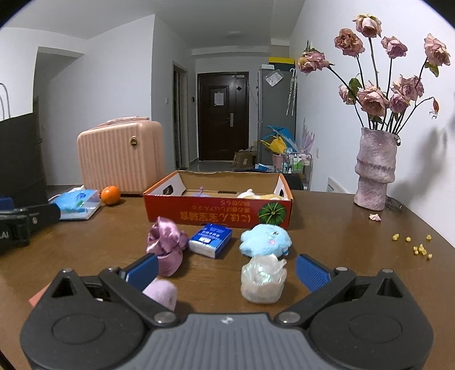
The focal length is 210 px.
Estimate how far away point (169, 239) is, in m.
0.322
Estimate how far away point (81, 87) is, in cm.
244.0
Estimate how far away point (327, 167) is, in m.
1.554
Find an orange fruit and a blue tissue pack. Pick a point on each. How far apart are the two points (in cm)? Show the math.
Orange fruit: pixel (111, 193), depth ≈ 56.8 cm
Blue tissue pack: pixel (209, 242), depth ≈ 36.1 cm
Difference in the image plane ≈ 33.4 cm
Depth difference = 56.8 - 36.1 = 20.7 cm
Distance = √(difference in the image plane² + depth difference²) = √(33.4² + 20.7²) = 39.3 cm
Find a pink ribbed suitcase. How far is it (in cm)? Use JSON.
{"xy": [122, 153], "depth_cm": 58.6}
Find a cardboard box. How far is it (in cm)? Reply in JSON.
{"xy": [169, 198], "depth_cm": 44.9}
